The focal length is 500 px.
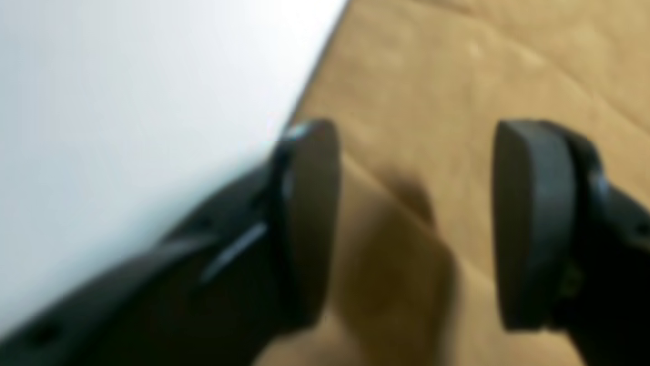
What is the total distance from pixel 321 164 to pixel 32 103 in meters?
0.060

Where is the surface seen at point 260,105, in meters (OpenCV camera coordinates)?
(-0.015, -0.019, 0.125)

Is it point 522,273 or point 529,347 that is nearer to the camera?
point 522,273

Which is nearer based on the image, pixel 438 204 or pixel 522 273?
pixel 522 273

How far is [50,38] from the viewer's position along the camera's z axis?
0.113 meters

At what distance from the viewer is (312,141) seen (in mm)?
99

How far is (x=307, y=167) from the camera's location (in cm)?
9.6

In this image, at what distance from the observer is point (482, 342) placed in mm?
142

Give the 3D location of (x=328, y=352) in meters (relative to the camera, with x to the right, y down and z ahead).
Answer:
(0.001, 0.044, 0.130)

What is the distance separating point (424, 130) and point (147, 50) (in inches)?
2.77

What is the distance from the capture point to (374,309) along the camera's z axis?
133 millimetres

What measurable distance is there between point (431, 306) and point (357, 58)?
2.82 inches

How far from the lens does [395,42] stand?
0.441ft

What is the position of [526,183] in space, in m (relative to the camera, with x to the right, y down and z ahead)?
(0.037, 0.000, 0.085)

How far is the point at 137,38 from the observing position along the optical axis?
0.118m

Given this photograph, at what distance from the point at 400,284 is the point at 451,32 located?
0.074 m

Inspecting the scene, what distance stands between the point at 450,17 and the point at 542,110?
43 mm

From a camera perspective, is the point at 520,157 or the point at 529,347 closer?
the point at 520,157

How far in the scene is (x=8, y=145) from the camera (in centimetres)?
11.2

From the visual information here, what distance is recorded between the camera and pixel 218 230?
8.5 cm
